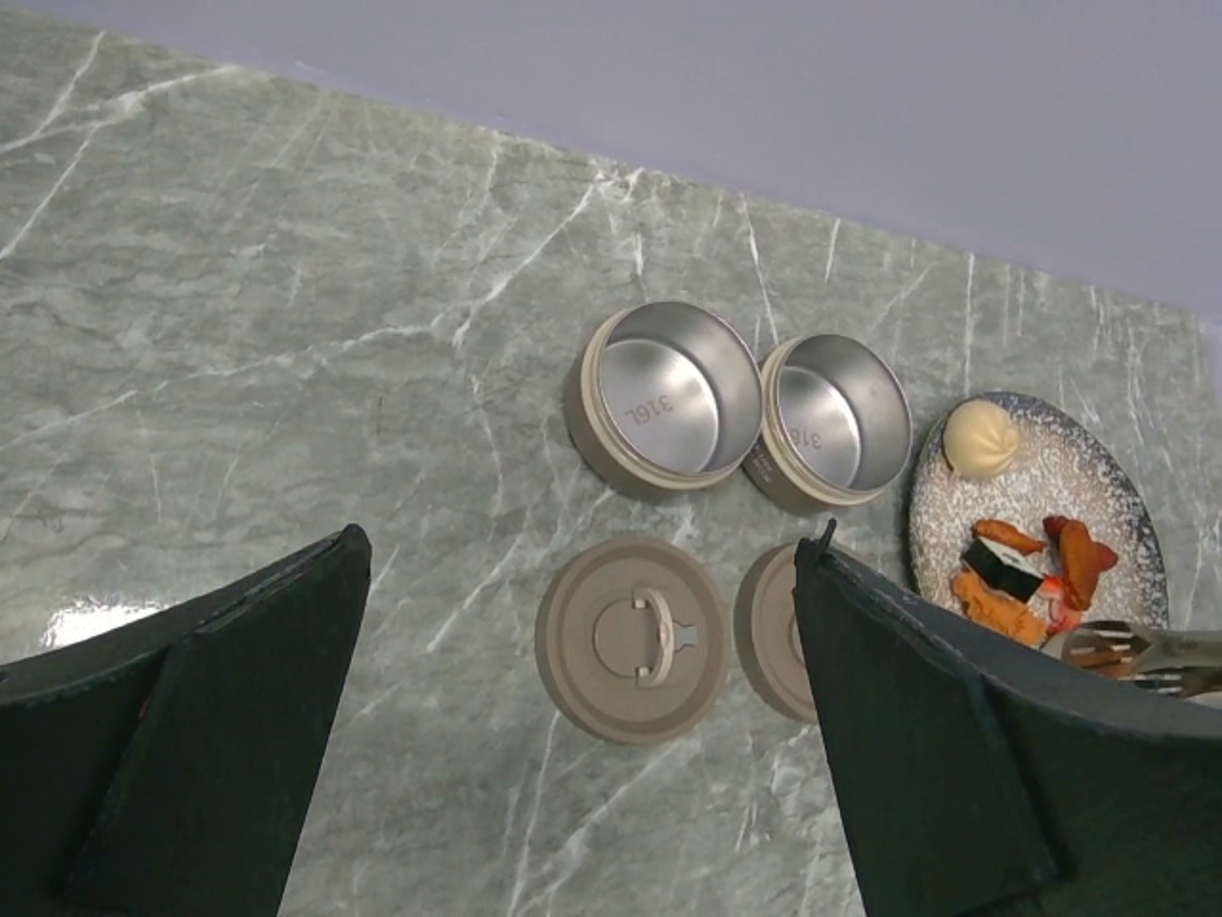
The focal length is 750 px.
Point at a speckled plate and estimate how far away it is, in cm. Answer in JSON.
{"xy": [1062, 472], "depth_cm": 61.7}
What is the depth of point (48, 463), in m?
0.35
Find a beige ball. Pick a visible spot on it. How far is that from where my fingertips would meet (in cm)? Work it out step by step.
Where the fingertips would meet: pixel (578, 552), depth ~ 14.9 cm
Beige ball: pixel (982, 438), depth ~ 53.8 cm
Forward = object depth - fingertip depth = 53.8 - 14.9 = 38.9 cm
Right of the fingertips ~ 27.6 cm
Down from the fingertips ~ -3.6 cm
Total distance = sqrt(forward**2 + right**2 + down**2) = sqrt(38.9**2 + 27.6**2 + (-3.6)**2) = 47.8 cm
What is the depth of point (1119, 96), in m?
0.50
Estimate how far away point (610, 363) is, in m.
0.47
